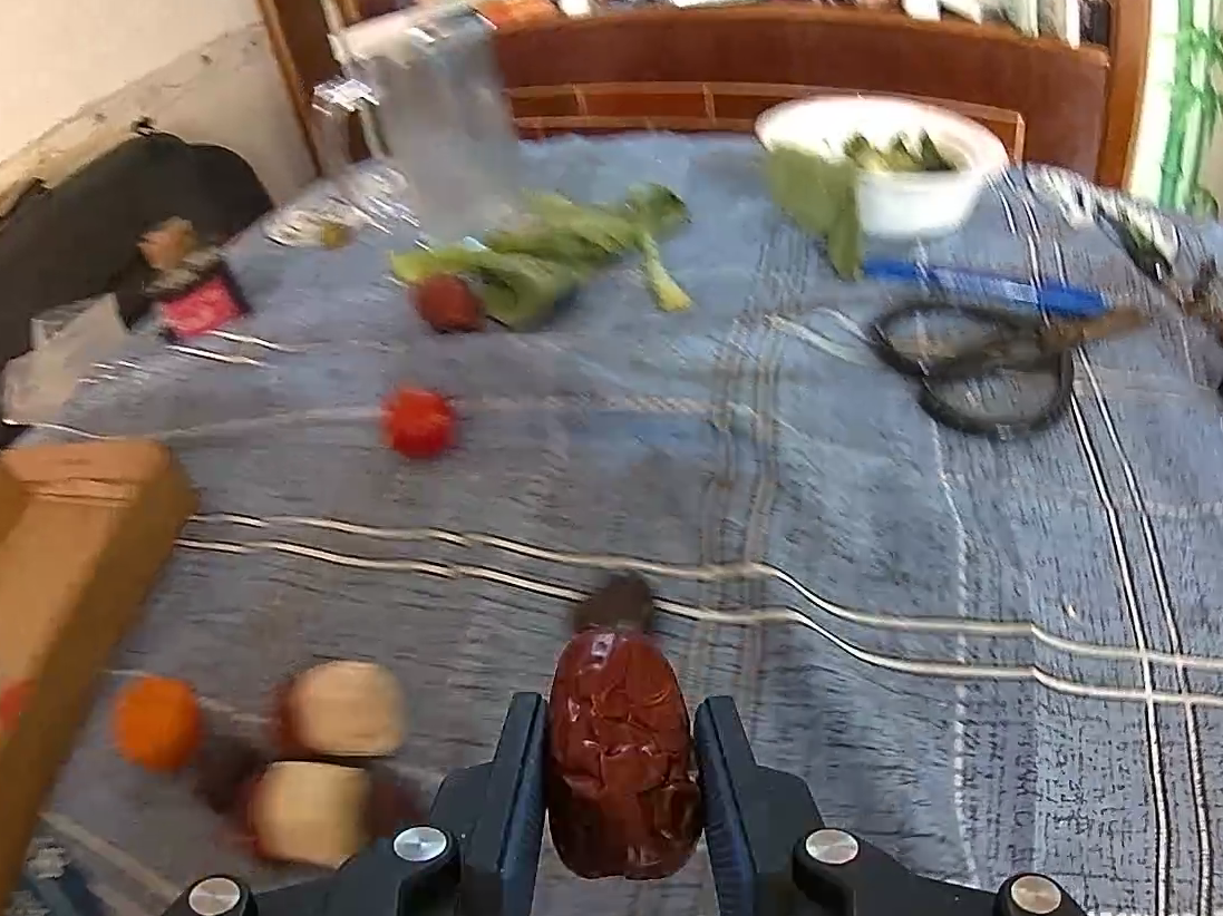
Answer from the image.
If the wrist camera were aimed at the dark red date near (x=622, y=790), which way should it pan to aim at the red tomato near (x=417, y=418), right or left?
Left
A puck slides from the cardboard tray near (x=52, y=554) horizontally toward the right border of the image. Will it go over the image's central vertical line?
Yes
To stack the red tomato near (x=417, y=418) on top of the dark red date near (x=622, y=790), which way across the picture must the red tomato near (x=417, y=418) be moved, right or left?
Right
